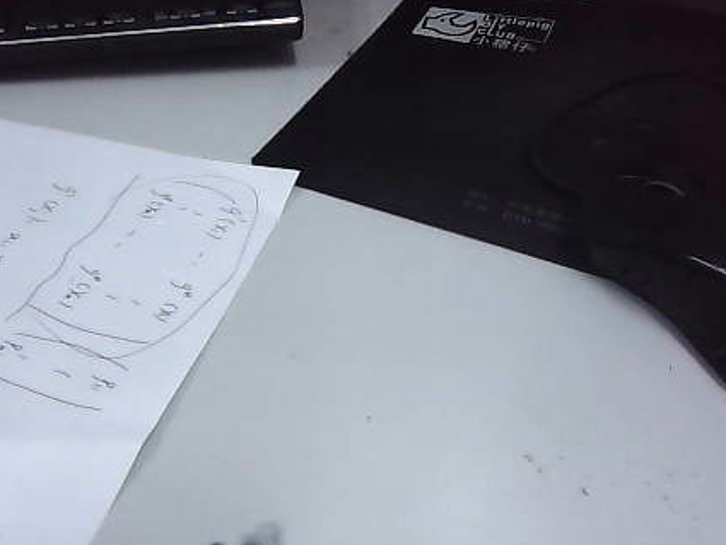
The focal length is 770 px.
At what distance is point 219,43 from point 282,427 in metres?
0.23

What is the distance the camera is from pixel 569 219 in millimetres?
320

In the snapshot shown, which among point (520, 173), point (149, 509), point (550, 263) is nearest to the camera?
point (149, 509)

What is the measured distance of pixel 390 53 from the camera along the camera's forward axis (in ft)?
1.39

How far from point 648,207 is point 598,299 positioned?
0.121 feet

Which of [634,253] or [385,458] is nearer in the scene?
[385,458]

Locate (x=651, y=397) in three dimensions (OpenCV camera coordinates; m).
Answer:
(0.092, 0.040, 0.259)

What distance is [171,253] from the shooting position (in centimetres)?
30.0

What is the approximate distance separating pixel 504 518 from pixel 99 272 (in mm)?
169

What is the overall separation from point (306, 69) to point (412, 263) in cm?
15.9

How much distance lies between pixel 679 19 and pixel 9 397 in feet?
1.28

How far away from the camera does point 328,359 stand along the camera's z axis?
0.26 m

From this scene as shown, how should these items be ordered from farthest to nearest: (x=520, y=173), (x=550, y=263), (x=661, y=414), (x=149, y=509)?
(x=520, y=173)
(x=550, y=263)
(x=661, y=414)
(x=149, y=509)

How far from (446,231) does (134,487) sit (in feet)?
0.52

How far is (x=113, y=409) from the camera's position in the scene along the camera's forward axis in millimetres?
244

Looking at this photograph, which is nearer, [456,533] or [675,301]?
[456,533]

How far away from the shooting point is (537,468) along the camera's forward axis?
0.778 feet

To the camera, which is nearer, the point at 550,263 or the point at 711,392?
the point at 711,392

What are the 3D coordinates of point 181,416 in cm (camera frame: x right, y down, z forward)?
(-5.7, 4.6, 24.4)

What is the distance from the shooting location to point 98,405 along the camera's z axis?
9.65 inches

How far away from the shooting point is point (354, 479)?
231mm

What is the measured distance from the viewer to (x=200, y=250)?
0.30 metres

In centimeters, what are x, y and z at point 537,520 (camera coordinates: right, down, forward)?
(4.9, 6.9, 22.5)
